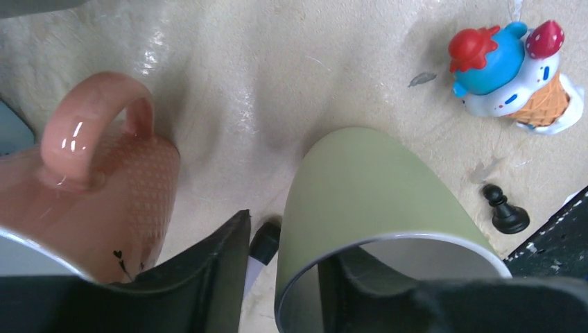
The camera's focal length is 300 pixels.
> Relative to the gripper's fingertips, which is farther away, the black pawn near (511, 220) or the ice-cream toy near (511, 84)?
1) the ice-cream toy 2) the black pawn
2)
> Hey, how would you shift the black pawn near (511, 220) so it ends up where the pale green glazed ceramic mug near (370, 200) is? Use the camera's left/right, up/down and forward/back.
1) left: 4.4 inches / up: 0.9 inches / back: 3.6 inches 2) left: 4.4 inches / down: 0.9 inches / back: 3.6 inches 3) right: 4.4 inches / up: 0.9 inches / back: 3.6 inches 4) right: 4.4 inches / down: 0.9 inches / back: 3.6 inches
1)
